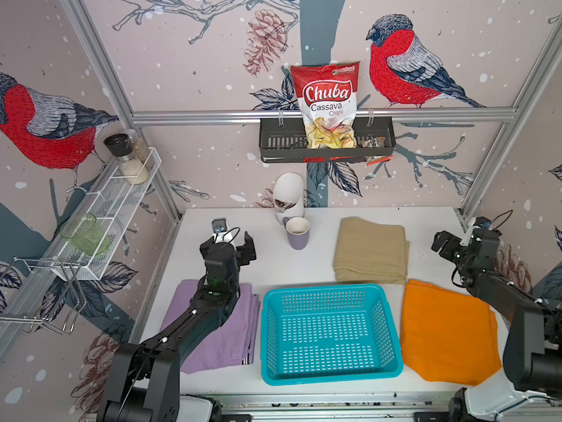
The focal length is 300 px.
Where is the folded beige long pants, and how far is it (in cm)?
(366, 252), 108.2 cm
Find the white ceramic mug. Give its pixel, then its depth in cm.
(288, 191), 115.4 cm
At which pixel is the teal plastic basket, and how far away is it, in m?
(325, 333), 0.912 m
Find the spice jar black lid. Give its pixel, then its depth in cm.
(119, 144), 80.1 cm
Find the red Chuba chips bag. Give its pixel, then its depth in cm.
(326, 94), 81.5 cm
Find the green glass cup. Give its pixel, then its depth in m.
(88, 236), 0.677 m
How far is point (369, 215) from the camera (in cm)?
123.9
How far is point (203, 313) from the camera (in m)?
0.588
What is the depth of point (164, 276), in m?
1.055
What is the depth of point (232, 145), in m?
1.057
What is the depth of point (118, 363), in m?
0.441
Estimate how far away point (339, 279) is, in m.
1.013
